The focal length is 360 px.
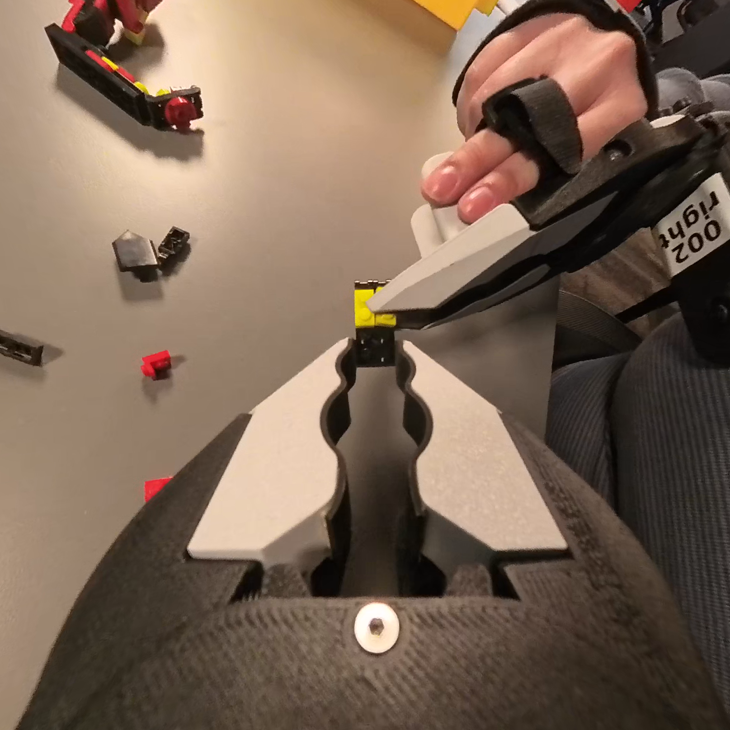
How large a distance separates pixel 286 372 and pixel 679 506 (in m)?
0.206

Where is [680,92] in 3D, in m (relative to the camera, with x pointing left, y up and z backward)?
(-0.208, 0.177, -0.238)

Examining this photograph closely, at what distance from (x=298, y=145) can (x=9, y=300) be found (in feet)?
0.596

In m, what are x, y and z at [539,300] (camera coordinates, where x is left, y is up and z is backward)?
(-0.141, 0.050, -0.288)

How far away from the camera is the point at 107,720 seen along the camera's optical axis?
4.1 cm

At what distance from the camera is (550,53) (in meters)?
0.155

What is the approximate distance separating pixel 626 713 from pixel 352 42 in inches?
16.77

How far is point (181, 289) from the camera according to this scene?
0.590 feet

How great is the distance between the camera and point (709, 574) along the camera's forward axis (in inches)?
5.91

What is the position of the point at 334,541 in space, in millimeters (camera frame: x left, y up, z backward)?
(6, -35, -71)

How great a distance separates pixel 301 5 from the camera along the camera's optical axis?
0.316 meters

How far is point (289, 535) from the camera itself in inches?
2.56

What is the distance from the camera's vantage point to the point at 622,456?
0.212 meters

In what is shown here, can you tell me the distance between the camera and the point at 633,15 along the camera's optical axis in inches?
137.93

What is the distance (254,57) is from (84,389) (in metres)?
0.254

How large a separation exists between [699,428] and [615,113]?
0.500 feet

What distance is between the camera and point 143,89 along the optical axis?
197mm

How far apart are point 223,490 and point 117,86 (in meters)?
0.221
